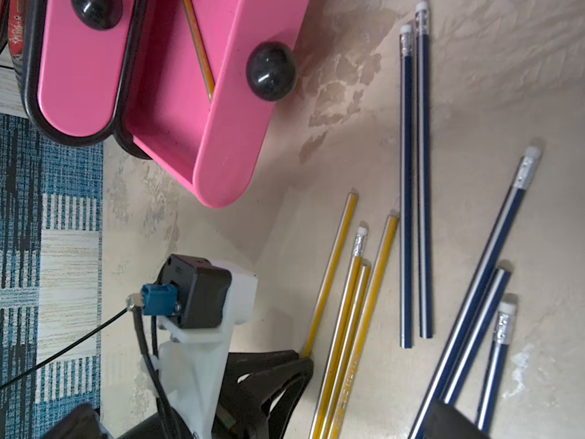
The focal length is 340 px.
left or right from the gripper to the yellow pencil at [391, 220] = right
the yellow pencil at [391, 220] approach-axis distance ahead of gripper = 5.5 inches
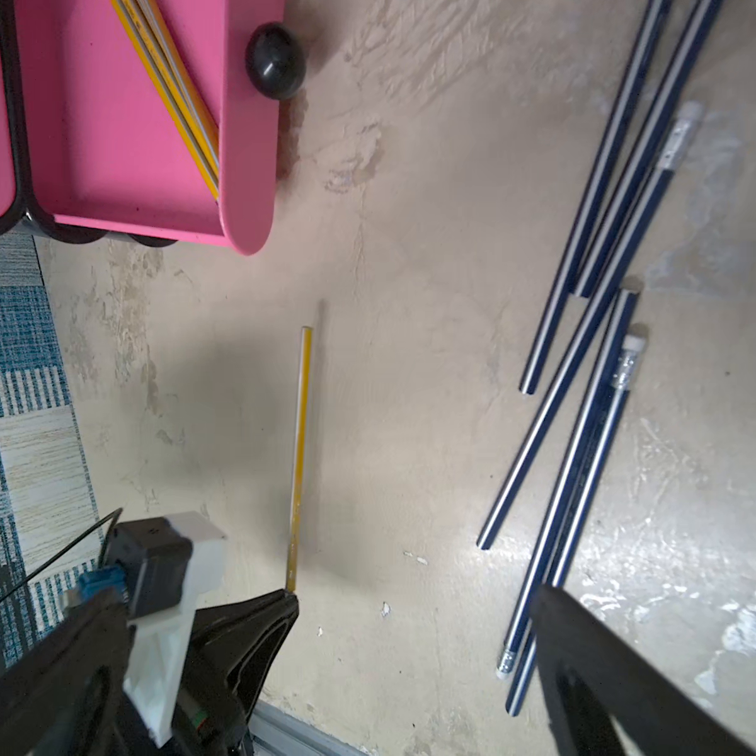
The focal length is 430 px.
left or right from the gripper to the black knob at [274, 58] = left
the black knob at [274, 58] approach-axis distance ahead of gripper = 7.4 inches
